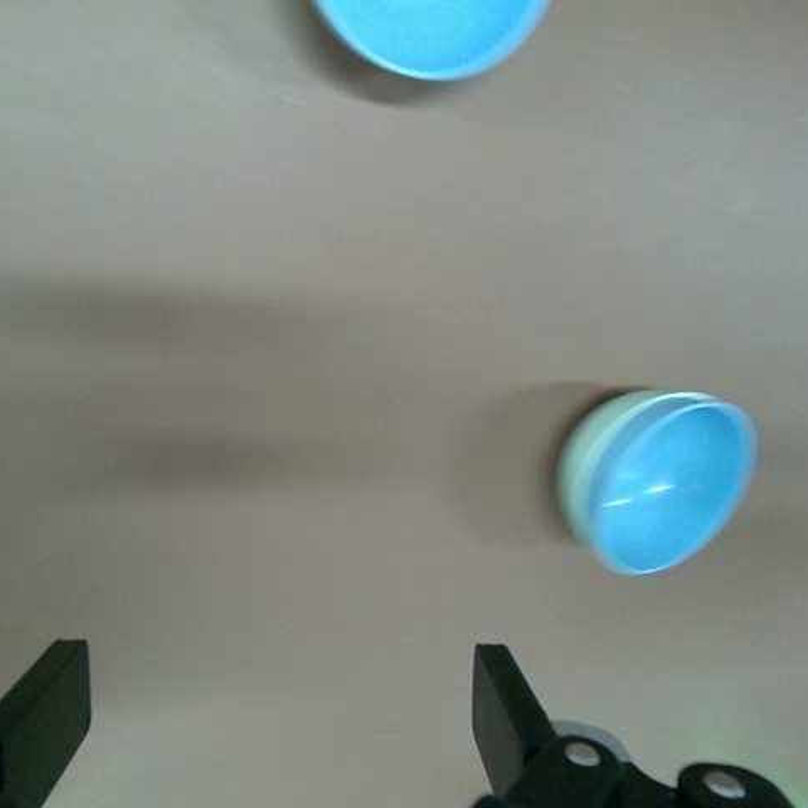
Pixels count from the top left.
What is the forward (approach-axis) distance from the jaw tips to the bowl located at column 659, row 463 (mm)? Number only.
328

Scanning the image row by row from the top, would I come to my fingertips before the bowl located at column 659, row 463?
no

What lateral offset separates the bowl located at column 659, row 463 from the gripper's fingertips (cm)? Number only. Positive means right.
+26.2

